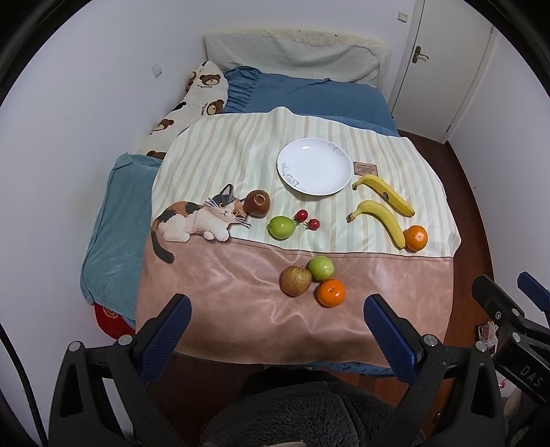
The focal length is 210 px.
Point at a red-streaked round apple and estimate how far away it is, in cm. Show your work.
Location: (296, 280)
Edges: (290, 296), (300, 266)
Size in the image = √((300 − 290)² + (296 − 266)²) = 32 px
True size ≈ 5.5 cm
Distance = focal length × true size / size in the image = 210 × 5.5 / 32 = 36.1 cm
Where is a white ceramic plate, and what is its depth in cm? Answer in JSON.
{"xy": [314, 166], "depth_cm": 50.0}
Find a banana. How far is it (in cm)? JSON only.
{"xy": [371, 180], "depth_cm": 44.5}
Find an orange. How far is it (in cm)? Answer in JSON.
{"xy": [331, 292], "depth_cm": 34.4}
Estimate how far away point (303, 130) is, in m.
0.523
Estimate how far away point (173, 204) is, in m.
0.441
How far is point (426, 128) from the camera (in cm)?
157.9
